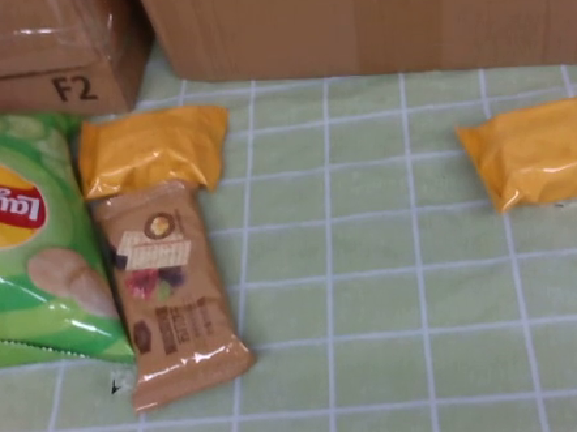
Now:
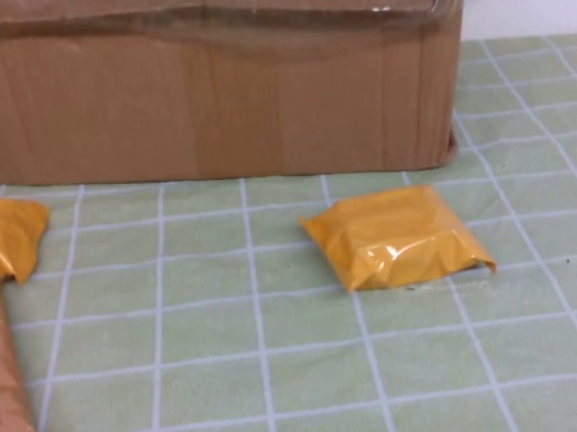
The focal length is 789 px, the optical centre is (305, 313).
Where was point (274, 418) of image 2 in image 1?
[428, 332]
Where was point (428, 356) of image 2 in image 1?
[570, 279]
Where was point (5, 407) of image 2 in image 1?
[215, 318]
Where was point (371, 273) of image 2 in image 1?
[522, 195]
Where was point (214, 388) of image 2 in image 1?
[378, 301]
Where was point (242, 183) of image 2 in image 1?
[401, 81]
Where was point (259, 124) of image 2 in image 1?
[420, 25]
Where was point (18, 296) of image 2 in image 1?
[210, 203]
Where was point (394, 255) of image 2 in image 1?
[546, 175]
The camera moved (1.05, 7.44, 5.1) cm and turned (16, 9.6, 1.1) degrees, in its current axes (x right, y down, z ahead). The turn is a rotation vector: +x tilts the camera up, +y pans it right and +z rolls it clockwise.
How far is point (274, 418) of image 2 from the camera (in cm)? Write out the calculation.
Same point in image 1: (428, 332)
Lens distortion: small
Corrected for the turn = (428, 332) rotated by (-16, -9.6, -1.1) degrees = (299, 558)
Disparity in y = 558 − 418 = 140 px
Pixels from centre = 558 − 313 = 245 px
Depth = (focal length × move down − pixels from centre × move ahead) / disparity = (789 × 7.44 − 245 × 5.1) / 140 = (5870.16 − 1249.5) / 140 = 4620.66 / 140 = 33.0 cm
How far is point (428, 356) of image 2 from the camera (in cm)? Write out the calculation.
Same point in image 1: (570, 279)
Lens distortion: small
Corrected for the turn = (570, 279) rotated by (-16, -9.6, -1.1) degrees = (435, 496)
Disparity in y = 496 − 356 = 140 px
Pixels from centre = 496 − 313 = 183 px
Depth = (focal length × move down − pixels from centre × move ahead) / disparity = (789 × 7.44 − 183 × 5.1) / 140 = (5870.16 − 933.3) / 140 = 4936.86 / 140 = 35.3 cm
